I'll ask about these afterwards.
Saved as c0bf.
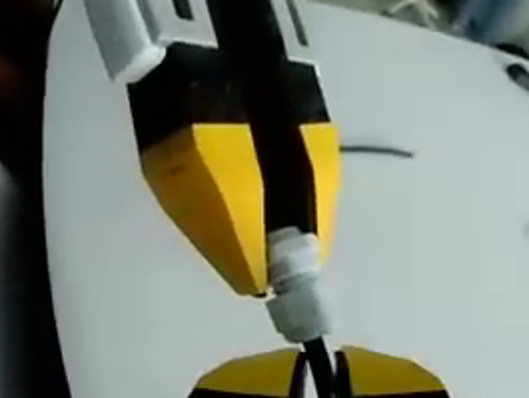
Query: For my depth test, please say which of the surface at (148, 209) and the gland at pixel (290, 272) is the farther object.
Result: surface at (148, 209)
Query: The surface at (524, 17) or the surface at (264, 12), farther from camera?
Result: surface at (524, 17)
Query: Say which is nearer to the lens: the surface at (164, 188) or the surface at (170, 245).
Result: surface at (164, 188)
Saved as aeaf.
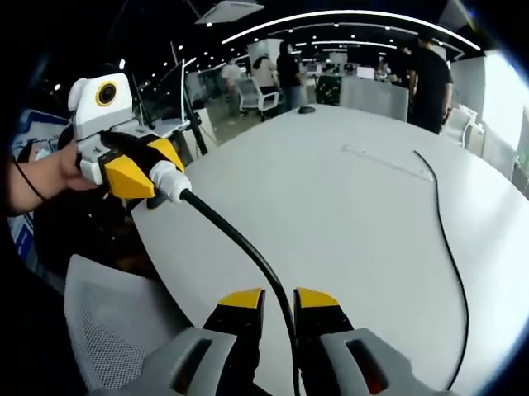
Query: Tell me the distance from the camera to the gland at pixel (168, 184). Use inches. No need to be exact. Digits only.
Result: 4
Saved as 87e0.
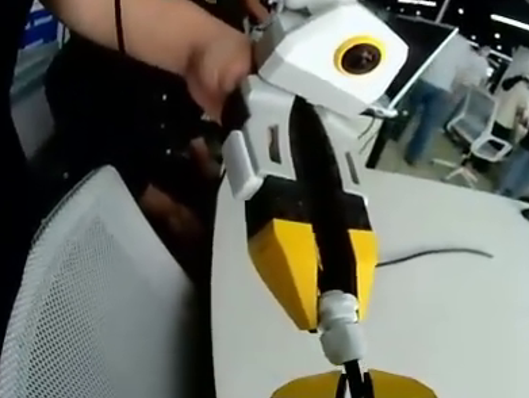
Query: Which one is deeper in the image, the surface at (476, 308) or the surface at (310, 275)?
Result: surface at (476, 308)
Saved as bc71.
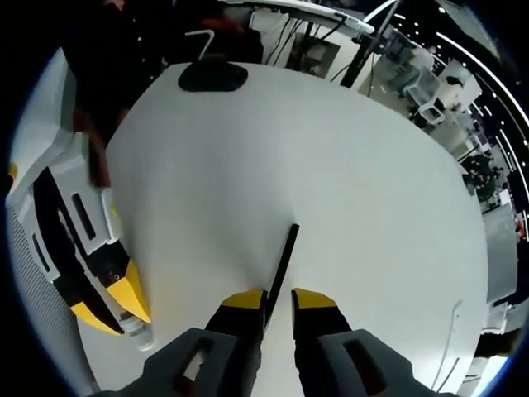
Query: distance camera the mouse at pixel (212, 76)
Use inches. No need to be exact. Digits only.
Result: 7
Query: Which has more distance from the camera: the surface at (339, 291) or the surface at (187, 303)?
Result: surface at (339, 291)
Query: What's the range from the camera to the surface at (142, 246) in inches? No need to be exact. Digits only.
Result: 4
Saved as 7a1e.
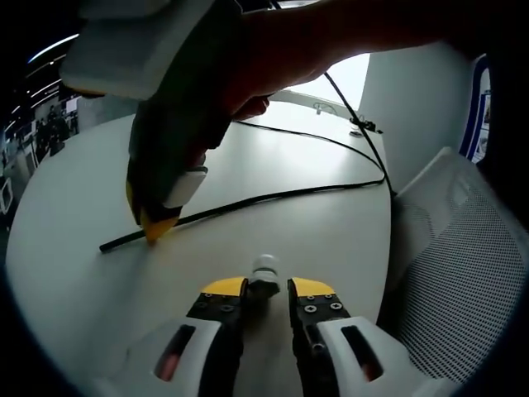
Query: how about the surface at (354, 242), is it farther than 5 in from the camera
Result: Yes.
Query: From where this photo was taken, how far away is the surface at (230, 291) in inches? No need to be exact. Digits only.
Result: 3
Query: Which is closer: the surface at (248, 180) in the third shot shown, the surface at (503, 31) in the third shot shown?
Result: surface at (248, 180) in the third shot shown
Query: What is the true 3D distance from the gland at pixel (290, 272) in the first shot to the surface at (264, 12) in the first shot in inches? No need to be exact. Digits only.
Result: 3
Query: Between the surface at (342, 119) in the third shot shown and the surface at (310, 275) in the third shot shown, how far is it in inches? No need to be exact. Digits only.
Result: 5
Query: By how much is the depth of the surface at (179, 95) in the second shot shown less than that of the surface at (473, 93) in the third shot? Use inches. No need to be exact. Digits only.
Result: 62
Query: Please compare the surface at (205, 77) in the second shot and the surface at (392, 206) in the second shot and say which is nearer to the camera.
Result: surface at (392, 206) in the second shot
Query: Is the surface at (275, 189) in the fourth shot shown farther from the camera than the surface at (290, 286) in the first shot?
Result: Yes.
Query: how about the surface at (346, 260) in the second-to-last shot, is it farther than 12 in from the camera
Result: No.
